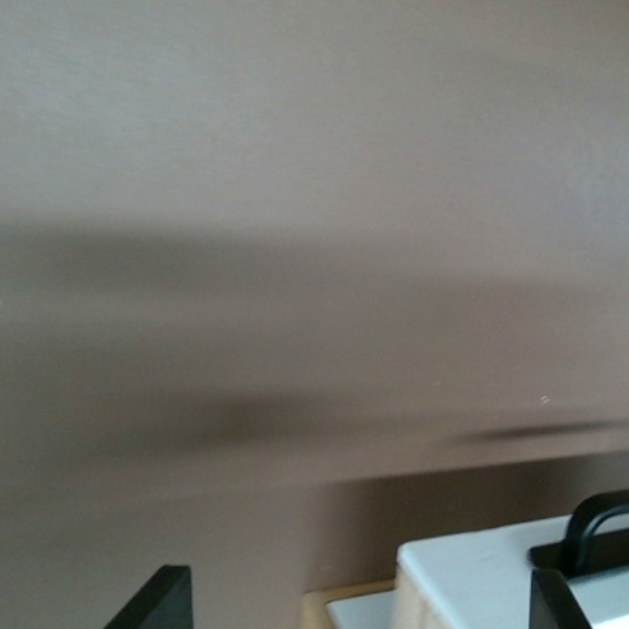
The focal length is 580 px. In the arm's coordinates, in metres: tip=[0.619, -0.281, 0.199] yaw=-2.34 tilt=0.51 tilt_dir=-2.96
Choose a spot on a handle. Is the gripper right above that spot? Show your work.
Handle: at (607, 505)
Spot straight below the gripper: (236, 354)
Gap right in the picture ≈ 0.152 m
Gap up in the picture ≈ -0.059 m
Picture right, in the arm's axes = (cos(yaw), sin(yaw)) = (cos(-2.34), sin(-2.34)) = (-0.696, -0.718)
Picture up, in the arm's axes = (-sin(yaw), cos(yaw)) = (0.718, -0.696)
Move = gap right × picture right + gap up × picture up = 0.152 × (-0.696, -0.718) + (-0.059) × (0.718, -0.696) = (-0.148, -0.068) m
Goal = tip + move = (0.619, -0.281) + (-0.148, -0.068) = (0.471, -0.349) m
Distance to move = √((-0.148)² + (-0.068)²) = 0.163 m
Lined up (within 0.02 m)? 0.163 ≥ 0.02, so no
